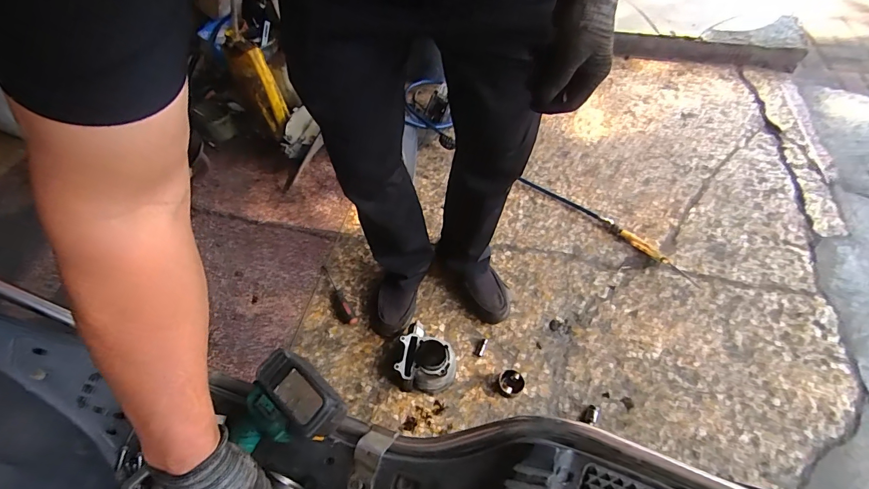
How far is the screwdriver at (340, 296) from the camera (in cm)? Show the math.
Opposite edges: (321, 267), (352, 324)
Real size parallel to the image plane ≈ 16.1 cm
Size in pixels = √((352 − 321)² + (324 − 267)²) = 65 px
Focal length ≈ 400 px
Depth = focal length × real size / size in pixels = 400 × 16.1 / 65 = 99.1 cm
